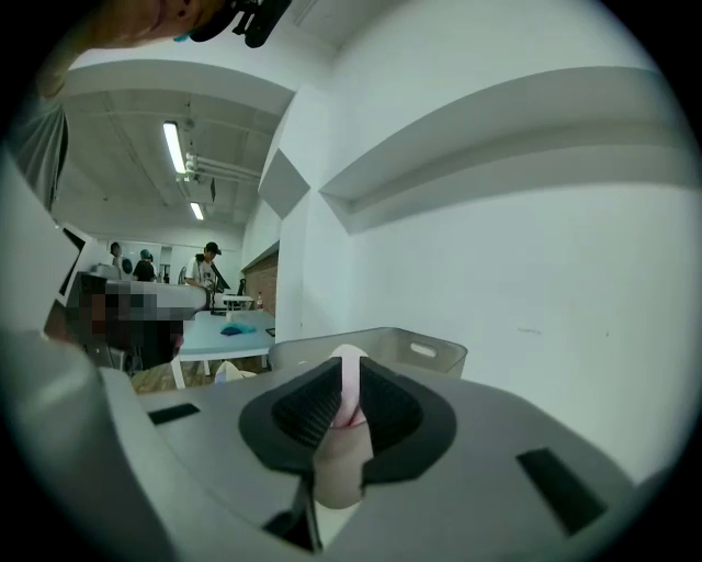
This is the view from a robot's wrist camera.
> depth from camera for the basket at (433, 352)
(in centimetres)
36.0 cm
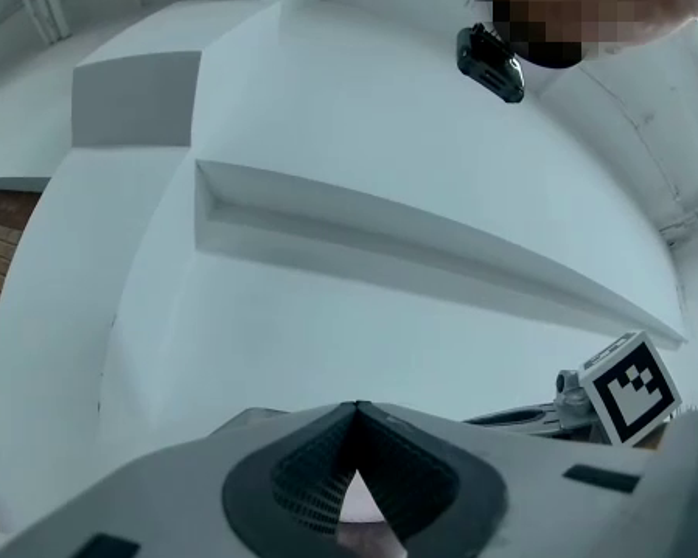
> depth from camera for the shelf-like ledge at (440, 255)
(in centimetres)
68.5 cm
